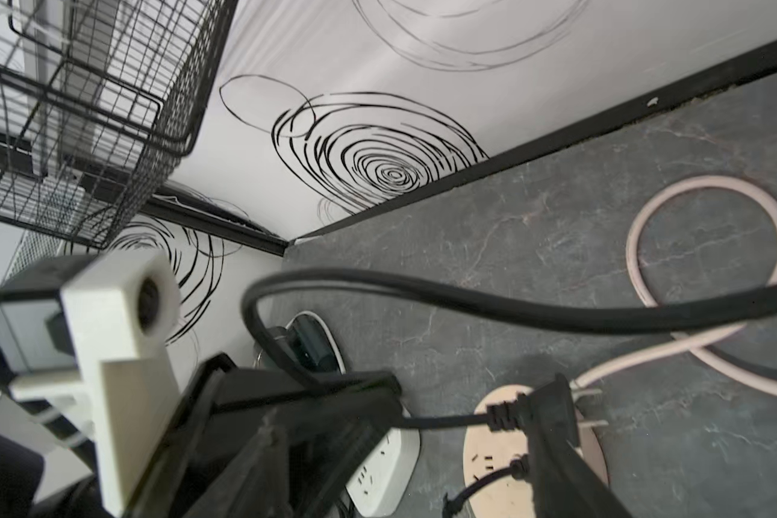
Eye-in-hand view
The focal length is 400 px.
Along the gripper's pointing direction, how far is the fingertip plane from the white square power strip at (377, 483) in inches?
Answer: roughly 7.4 inches
How much further along its pointing direction must the tool tip go to reach the level of the round beige socket hub at (502, 504) in inches?
Answer: roughly 4.7 inches
Which way should I jog the tool to line it up with the white square power strip at (377, 483), left or right?
Answer: left
sideways move needed to align with the round beige socket hub at (502, 504) in inches?
Answer: right by 2.7 inches
in gripper-cam coordinates, is the round beige socket hub at (502, 504) an up move or a down move?
Answer: down
